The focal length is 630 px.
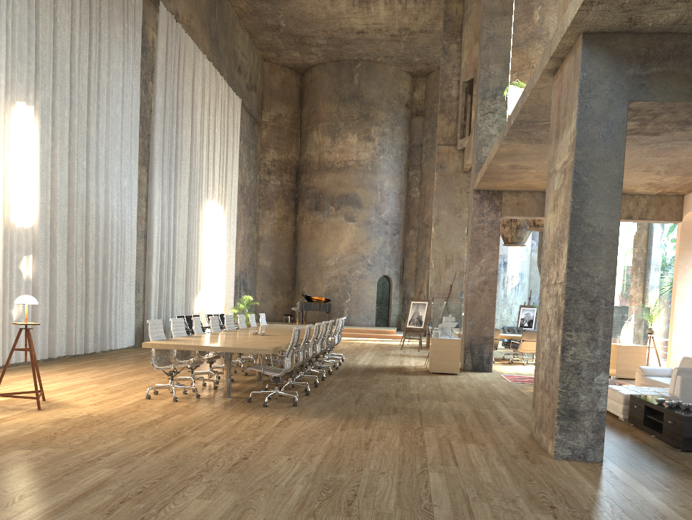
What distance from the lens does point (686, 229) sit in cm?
1309

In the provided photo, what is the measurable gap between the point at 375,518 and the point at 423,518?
1.04 ft

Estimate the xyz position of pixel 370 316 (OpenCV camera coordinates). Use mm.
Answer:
(1057, 2451, 27213)

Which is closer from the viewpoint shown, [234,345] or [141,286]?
[234,345]

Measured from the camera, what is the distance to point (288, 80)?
29.1m

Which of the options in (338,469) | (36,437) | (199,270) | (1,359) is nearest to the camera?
(338,469)

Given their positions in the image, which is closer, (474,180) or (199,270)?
(474,180)

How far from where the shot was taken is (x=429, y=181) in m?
28.2

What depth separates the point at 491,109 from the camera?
13619mm

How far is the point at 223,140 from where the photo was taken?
22.0m

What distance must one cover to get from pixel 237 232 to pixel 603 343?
20.2 metres

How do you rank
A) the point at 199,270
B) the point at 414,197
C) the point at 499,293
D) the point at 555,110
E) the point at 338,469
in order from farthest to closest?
the point at 414,197 → the point at 499,293 → the point at 199,270 → the point at 555,110 → the point at 338,469

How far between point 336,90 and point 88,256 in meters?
17.2

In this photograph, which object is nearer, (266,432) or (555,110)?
(266,432)

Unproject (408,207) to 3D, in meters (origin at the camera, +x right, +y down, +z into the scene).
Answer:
(2.83, -2.33, 29.08)

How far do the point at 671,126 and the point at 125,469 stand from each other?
6.03 metres

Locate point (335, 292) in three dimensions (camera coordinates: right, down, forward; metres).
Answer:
(-0.46, 1.43, 27.18)

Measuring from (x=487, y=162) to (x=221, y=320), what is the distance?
432 inches

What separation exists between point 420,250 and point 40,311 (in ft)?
63.6

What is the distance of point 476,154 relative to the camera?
13576mm

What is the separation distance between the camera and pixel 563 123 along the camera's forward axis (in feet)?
20.8

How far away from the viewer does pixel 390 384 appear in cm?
1045

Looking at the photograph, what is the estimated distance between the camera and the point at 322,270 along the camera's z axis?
90.1ft
